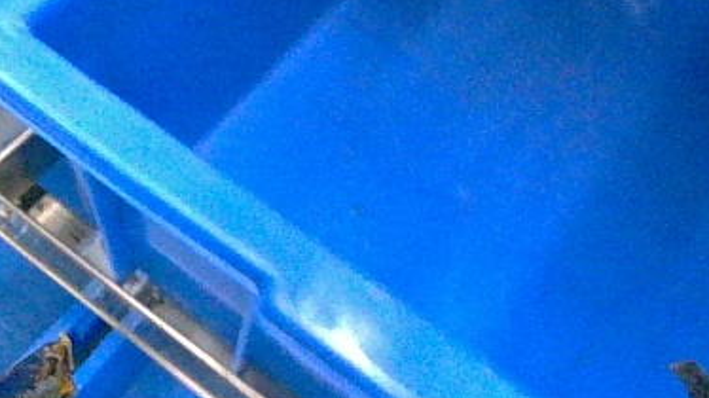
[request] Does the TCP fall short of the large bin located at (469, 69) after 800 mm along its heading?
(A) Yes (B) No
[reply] B
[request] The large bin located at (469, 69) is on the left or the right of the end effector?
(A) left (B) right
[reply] B
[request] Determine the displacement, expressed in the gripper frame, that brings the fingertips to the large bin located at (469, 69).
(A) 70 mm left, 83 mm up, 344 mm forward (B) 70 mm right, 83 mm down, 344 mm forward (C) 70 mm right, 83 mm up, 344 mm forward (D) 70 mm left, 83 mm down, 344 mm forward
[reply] B
